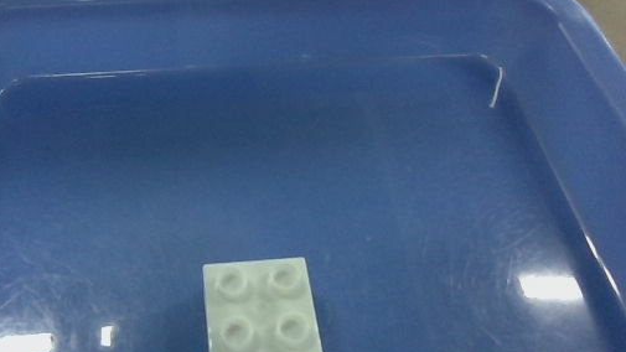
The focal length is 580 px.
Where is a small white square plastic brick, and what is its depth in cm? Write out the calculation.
Pixel: (258, 301)
Edge pixels: (206, 316), (313, 309)
Size in the image = sqrt((313 - 206)^2 + (316 - 309)^2) = 107 px
Physical size ≈ 3.1 cm
Distance from the camera = focal length * physical size / size in the image = 580 * 3.1 / 107 = 16.8 cm
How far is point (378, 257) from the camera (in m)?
0.203
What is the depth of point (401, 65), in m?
0.256
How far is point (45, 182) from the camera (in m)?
0.216
